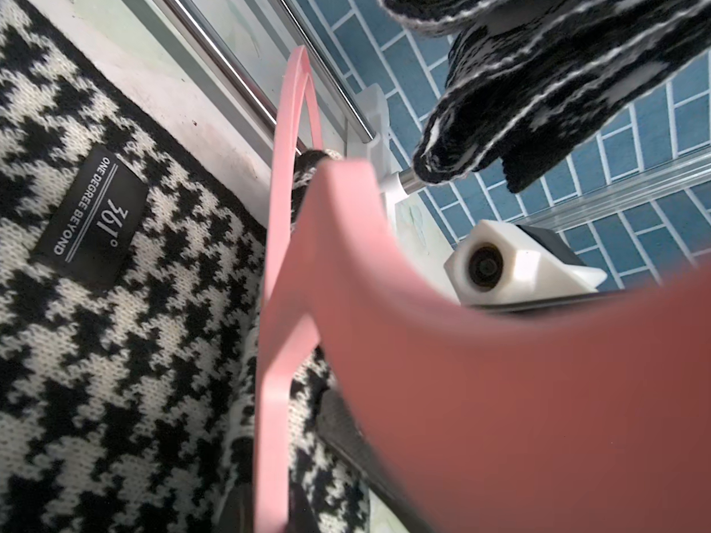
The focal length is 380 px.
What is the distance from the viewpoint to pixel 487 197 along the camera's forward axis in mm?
749

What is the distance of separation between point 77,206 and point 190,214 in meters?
0.060

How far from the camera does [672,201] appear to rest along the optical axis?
705 millimetres

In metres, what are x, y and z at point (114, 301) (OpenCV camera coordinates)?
(-0.098, 0.014, 0.140)

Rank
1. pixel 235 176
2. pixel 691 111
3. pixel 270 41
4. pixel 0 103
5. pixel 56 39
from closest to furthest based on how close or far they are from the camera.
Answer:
pixel 0 103
pixel 56 39
pixel 235 176
pixel 270 41
pixel 691 111

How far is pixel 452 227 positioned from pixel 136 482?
2.392 feet

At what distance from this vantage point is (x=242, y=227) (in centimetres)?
22.2

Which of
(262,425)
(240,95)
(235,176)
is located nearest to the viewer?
(262,425)

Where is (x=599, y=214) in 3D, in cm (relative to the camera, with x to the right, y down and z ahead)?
(38.6, -8.1, 74.1)

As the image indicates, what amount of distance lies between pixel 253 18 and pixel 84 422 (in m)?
0.321

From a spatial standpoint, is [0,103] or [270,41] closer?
[0,103]

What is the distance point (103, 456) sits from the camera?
12.1cm

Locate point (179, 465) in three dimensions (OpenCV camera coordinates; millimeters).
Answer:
(-72, 77, 146)

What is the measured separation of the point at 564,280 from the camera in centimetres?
16.9

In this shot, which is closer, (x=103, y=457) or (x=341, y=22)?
(x=103, y=457)

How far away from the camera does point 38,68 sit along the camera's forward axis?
0.442ft

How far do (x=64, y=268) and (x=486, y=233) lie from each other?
0.170 metres

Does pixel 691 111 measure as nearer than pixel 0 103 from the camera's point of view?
No

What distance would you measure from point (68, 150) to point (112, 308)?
6.5 centimetres

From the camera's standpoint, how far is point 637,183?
0.725 metres

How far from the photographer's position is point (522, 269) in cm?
16.7

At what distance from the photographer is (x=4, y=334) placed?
0.103m

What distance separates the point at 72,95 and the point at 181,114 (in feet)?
0.213
